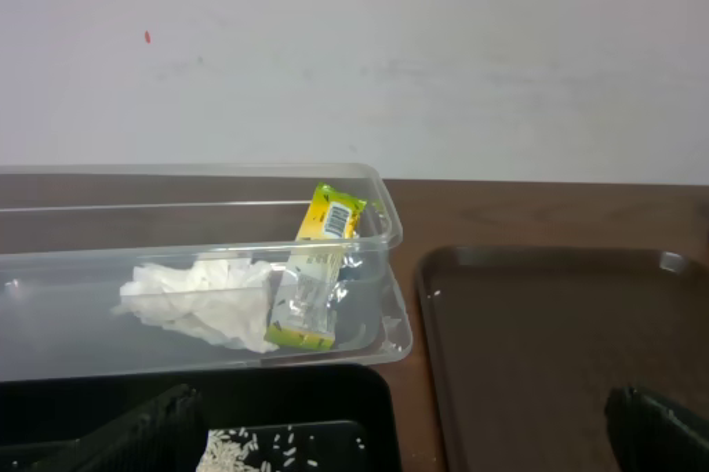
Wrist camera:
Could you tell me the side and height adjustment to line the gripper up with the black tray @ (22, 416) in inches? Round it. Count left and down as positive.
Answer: +8, +5
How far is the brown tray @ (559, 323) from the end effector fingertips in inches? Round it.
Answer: 12
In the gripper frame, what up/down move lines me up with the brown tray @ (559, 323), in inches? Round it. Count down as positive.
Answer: +6
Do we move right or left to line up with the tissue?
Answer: left
